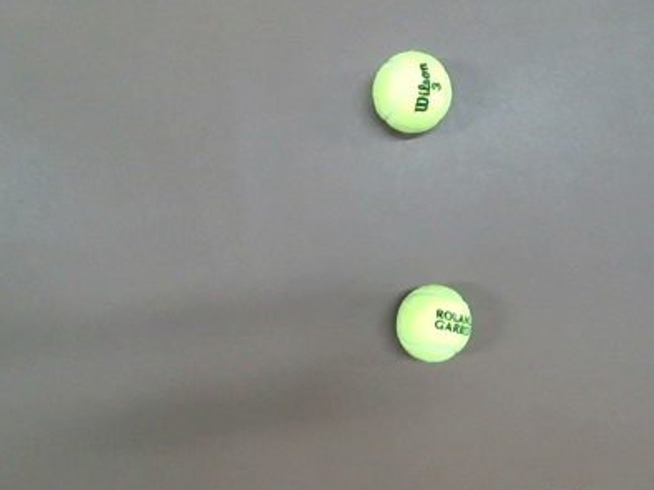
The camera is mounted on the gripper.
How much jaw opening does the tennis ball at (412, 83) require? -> about 2.6 inches
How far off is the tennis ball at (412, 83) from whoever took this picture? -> about 20.9 inches
